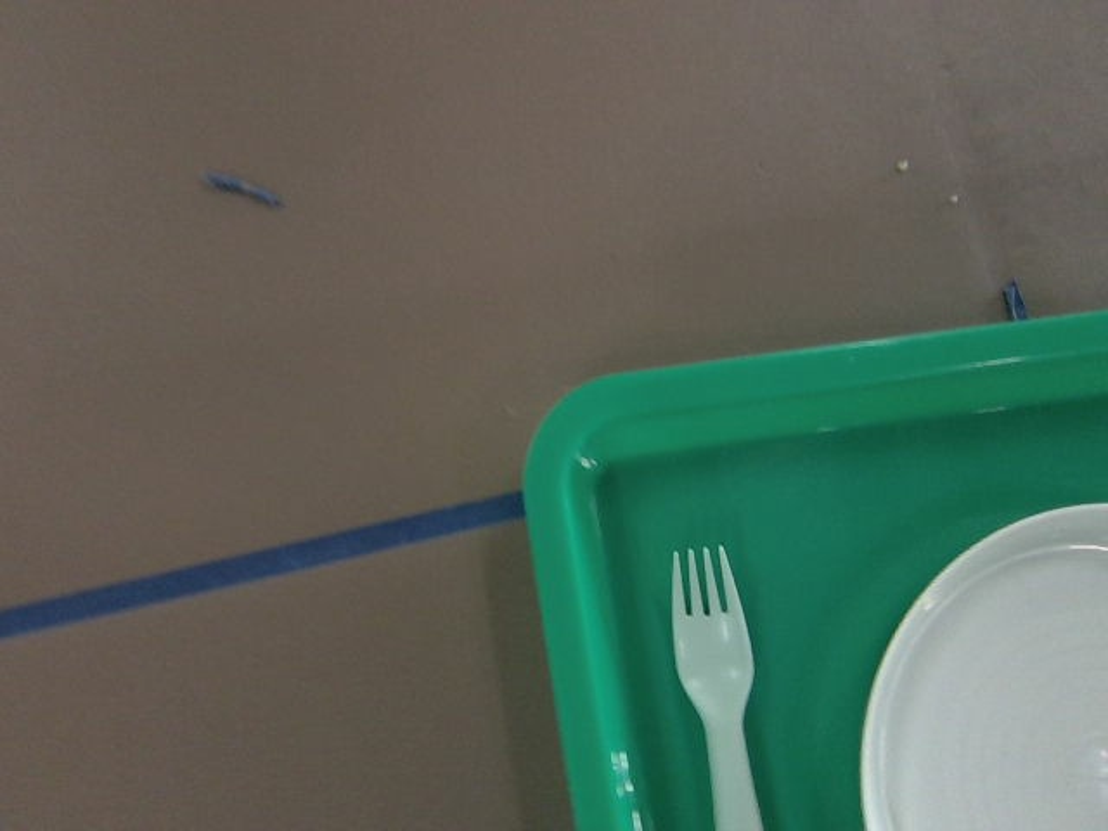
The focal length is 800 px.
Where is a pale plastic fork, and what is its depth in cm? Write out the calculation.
Position in the image: (710, 639)
Endpoints: (687, 695), (751, 686)
Size in the image = √((751 − 687)² + (695 − 686)²) = 65 px
Physical size ≈ 2.2 cm
Depth = focal length × physical size ÷ size in the image = 800 × 2.2 ÷ 65 = 27.1 cm
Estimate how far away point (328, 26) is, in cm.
31.5
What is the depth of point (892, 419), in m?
0.289
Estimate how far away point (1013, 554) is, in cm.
27.4
